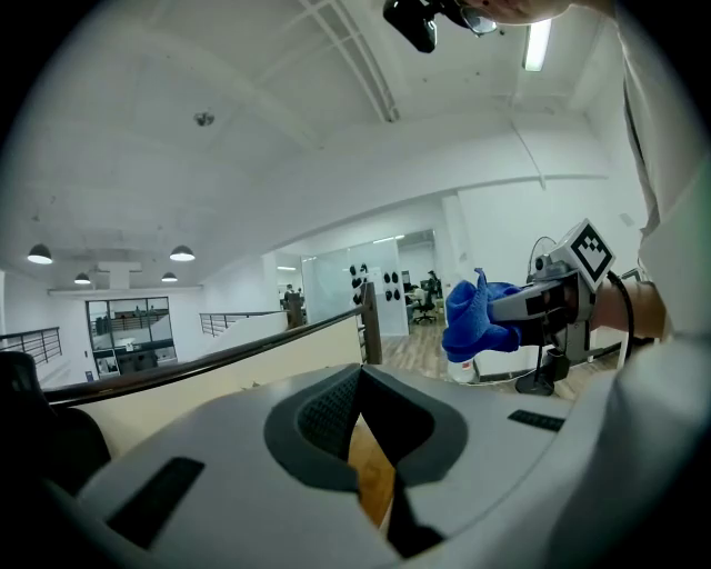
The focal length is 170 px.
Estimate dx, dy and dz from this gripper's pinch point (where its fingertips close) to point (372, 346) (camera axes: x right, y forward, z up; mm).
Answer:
(184, 1869, -735)

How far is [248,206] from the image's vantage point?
9.921 ft

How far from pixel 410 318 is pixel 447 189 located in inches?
132.67

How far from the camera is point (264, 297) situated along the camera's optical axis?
3.332 meters

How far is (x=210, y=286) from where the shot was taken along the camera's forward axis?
449.4cm

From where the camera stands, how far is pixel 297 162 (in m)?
2.462

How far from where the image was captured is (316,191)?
91.16 inches

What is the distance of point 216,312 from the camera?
434.3 cm

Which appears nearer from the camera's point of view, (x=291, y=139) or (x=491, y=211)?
(x=491, y=211)

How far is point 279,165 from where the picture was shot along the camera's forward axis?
254.3 cm

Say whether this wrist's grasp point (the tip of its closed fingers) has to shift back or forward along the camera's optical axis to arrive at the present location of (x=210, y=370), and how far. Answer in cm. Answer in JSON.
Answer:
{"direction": "forward", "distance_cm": 35.0}

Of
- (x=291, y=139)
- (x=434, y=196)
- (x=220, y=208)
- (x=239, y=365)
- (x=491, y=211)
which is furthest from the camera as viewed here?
(x=220, y=208)

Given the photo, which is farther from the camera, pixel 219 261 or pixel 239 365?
pixel 219 261

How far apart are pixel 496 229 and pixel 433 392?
6.727 ft

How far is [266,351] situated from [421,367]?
2.263 m

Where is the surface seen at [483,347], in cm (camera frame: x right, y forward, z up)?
(13.2, 14.4, -6.8)

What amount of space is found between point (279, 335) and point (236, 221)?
12.250ft

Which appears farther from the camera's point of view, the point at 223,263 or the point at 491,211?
the point at 223,263

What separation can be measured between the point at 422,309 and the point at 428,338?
1.213 metres

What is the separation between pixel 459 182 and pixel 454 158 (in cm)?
32.7

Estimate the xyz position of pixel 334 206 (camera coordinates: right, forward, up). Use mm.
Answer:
(-306, 2183, 1055)

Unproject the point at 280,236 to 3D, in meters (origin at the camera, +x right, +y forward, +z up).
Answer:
(-1.306, 2.653, 0.789)

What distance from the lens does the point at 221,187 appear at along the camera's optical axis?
2542mm

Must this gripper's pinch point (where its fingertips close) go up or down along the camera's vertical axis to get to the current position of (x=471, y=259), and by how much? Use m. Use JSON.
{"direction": "up", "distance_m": 0.309}

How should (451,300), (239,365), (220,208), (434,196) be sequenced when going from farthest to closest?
(220,208)
(434,196)
(239,365)
(451,300)

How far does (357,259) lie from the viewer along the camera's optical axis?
4.176 m

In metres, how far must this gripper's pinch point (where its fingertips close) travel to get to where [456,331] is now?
0.097
